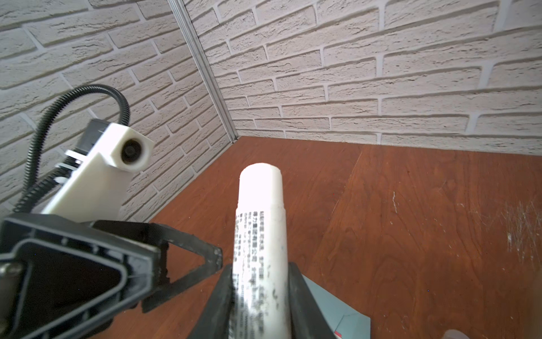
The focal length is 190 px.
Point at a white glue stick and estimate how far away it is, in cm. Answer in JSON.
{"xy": [260, 310], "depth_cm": 6.7}
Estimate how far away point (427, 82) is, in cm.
41.4
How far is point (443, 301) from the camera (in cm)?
25.1
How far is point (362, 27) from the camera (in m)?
0.425
